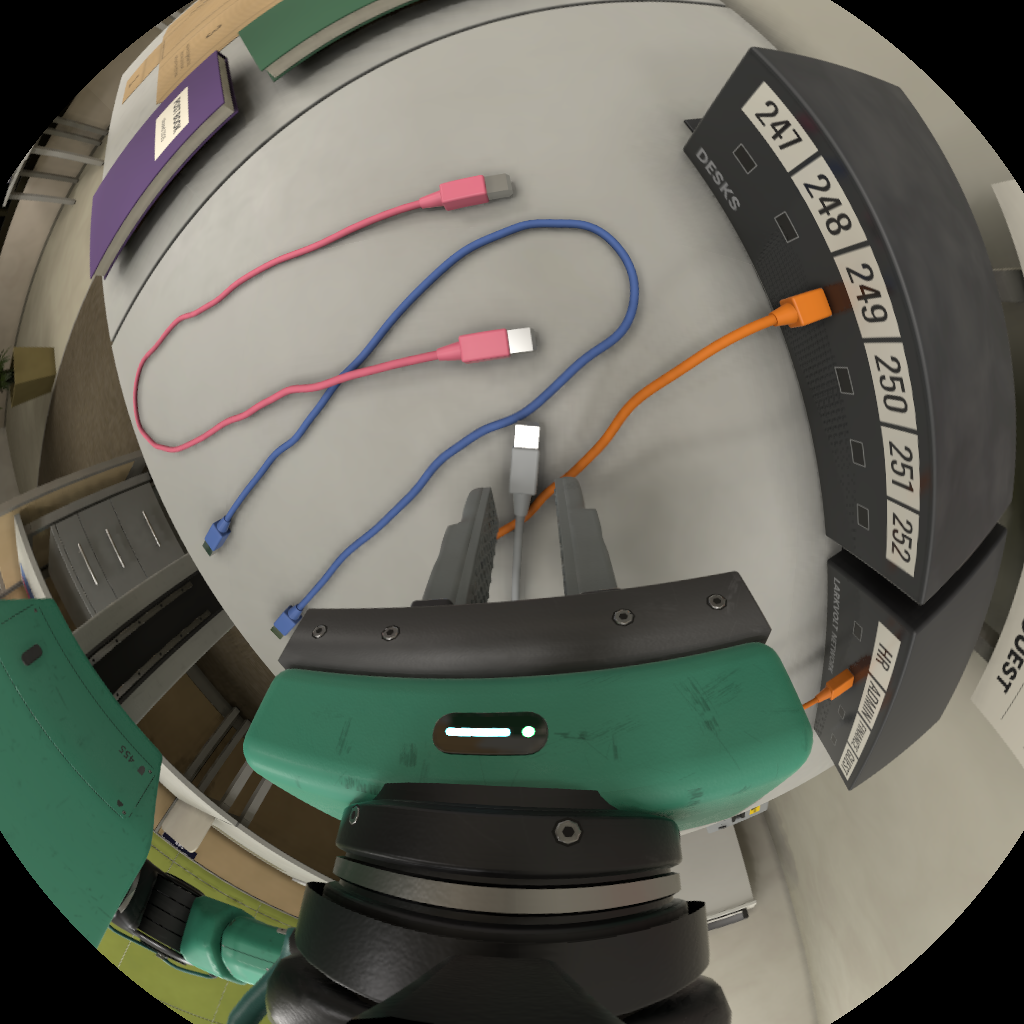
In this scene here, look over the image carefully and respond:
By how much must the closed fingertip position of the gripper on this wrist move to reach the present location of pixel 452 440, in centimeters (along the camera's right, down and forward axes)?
(-3.8, -3.4, 2.7)

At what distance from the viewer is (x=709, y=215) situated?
0.135 metres

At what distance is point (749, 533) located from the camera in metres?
0.195

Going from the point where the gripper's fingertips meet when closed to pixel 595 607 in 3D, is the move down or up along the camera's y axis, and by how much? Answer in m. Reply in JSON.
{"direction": "down", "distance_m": 0.025}

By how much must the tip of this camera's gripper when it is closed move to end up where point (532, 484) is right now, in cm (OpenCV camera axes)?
(0.4, -0.9, 1.8)

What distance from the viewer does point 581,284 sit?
0.520ft

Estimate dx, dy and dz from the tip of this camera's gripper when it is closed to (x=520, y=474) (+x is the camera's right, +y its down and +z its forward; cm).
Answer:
(-0.2, -1.4, 1.7)

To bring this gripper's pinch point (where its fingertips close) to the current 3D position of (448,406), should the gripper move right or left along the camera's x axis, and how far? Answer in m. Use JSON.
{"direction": "left", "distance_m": 0.040}

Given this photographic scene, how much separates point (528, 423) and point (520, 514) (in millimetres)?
47

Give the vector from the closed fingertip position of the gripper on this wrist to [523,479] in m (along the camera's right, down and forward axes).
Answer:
(0.000, -0.011, 0.017)

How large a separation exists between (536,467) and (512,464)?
12 millimetres

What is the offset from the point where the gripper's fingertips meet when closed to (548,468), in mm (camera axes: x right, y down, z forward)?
(13, -18, 28)

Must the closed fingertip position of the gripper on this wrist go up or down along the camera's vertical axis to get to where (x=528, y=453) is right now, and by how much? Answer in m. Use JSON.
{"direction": "up", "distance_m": 0.024}

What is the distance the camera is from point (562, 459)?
190mm

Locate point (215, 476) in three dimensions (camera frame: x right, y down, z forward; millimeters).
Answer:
(-225, -27, 211)

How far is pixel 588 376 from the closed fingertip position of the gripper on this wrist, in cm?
7.3

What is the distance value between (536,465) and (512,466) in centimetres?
1.2

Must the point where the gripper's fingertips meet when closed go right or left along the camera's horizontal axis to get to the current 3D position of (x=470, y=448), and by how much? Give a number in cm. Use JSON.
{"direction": "left", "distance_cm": 2.8}

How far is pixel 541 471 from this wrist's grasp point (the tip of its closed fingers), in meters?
0.035

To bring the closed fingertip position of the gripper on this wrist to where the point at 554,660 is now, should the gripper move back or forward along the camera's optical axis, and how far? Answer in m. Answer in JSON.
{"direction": "back", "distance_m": 0.101}
